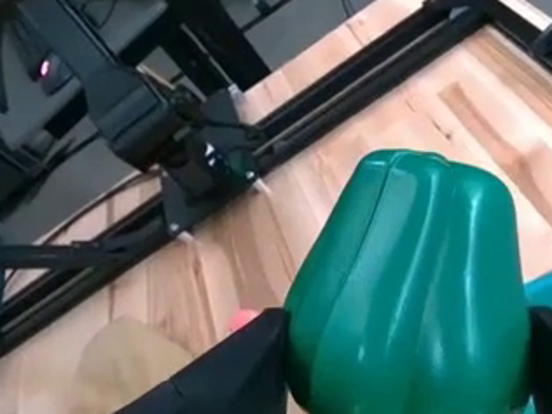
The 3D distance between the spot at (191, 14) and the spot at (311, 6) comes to one thousand seven hundred forty-three millimetres.
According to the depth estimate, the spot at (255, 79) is one thousand one hundred eighty-four millimetres from the camera.
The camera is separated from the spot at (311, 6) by two thousand six hundred ninety-two millimetres.
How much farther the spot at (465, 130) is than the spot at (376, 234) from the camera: four hundred thirty-eight millimetres.
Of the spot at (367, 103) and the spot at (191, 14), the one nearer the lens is the spot at (367, 103).
